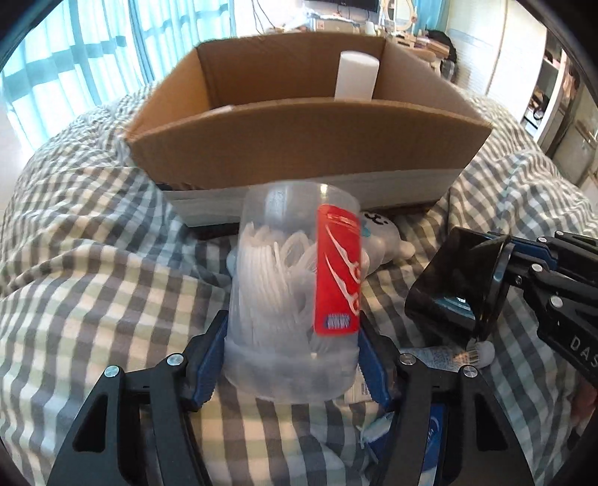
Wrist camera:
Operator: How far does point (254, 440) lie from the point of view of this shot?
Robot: 7.6 cm.
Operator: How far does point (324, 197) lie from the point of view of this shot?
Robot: 9.0 cm.
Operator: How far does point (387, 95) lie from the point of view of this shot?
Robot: 20.3 cm.
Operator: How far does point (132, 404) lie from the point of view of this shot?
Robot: 5.3 cm.
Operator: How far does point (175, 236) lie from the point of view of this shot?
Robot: 16.1 cm.
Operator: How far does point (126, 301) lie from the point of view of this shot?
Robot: 10.1 cm.
